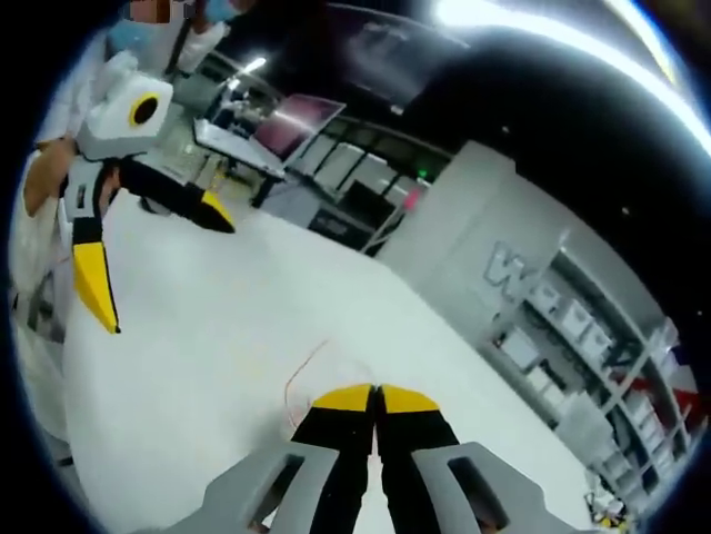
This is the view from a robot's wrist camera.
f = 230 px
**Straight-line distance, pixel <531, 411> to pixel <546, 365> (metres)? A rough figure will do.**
1.84 metres

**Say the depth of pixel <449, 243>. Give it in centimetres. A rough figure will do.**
266 centimetres

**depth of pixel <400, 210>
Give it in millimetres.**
2870 millimetres

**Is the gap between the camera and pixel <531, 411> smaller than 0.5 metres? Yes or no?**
no

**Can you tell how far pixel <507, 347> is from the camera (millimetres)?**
1981 millimetres

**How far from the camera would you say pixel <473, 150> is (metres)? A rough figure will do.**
2.62 metres

